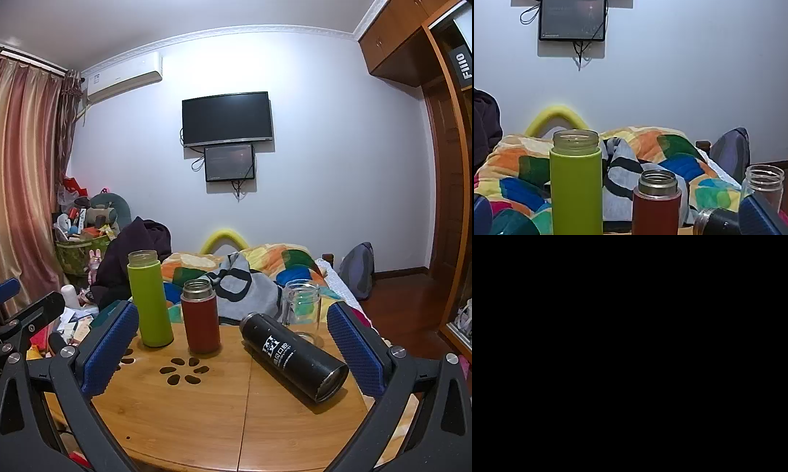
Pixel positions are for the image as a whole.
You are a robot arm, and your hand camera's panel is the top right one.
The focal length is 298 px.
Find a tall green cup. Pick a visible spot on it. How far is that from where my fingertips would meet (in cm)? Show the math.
Where the fingertips would meet: at (616, 189), depth ≈ 13.1 cm
Tall green cup: at (577, 202), depth ≈ 32.7 cm
Forward = object depth - fingertip depth = 32.7 - 13.1 = 19.6 cm
Right of the fingertips ≈ -4.5 cm
Down from the fingertips ≈ 6.9 cm
Total distance = √(forward² + right² + down²) = √(19.6² + (-4.5)² + 6.9²) = 21.3 cm
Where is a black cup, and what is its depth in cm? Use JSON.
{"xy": [717, 226], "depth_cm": 36.8}
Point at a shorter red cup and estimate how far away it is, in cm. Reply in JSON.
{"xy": [656, 220], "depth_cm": 33.8}
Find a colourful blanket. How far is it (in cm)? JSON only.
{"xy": [654, 151], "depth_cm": 105.1}
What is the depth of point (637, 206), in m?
0.346
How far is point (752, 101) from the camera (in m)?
2.075
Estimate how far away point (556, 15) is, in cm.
168.7
